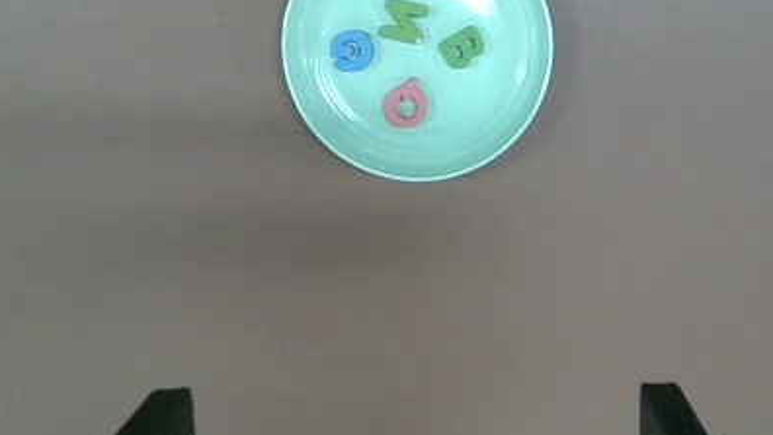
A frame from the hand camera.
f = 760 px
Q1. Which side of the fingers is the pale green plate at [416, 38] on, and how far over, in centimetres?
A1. 2.3 to the left

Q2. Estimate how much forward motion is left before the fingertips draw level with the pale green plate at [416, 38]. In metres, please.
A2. 0.421

